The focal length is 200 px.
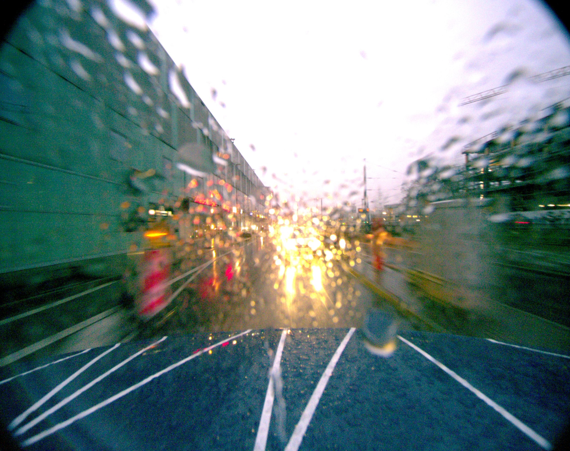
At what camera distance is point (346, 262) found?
27.2 ft

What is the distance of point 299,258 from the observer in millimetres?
10325

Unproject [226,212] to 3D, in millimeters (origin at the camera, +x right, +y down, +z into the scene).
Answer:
(-9964, -2480, 33610)

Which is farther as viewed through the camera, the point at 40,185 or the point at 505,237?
the point at 505,237

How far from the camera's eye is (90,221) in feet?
36.4

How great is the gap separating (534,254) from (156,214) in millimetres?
23884

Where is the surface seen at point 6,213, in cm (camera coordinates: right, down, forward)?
(-1092, -56, 782)

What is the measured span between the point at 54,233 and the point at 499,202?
2761 inches

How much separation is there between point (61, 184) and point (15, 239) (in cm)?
306

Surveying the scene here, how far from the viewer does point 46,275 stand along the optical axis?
797 centimetres

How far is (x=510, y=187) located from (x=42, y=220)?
66857 mm

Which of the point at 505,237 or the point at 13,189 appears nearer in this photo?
the point at 13,189

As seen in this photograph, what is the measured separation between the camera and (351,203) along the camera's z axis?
31386 millimetres

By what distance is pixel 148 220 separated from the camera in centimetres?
1546

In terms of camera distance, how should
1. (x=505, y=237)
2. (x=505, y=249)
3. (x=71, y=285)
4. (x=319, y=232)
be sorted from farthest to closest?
(x=505, y=237)
(x=319, y=232)
(x=505, y=249)
(x=71, y=285)

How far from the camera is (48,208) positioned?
917 cm

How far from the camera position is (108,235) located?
1213 cm

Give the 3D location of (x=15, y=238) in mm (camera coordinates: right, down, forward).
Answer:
(-10902, 433, 8050)

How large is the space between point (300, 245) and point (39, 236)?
1179 centimetres

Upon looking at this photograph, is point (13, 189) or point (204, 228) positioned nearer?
point (13, 189)

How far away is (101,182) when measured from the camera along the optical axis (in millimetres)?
11699

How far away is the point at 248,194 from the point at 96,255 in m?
39.9

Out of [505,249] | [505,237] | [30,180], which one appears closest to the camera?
[30,180]
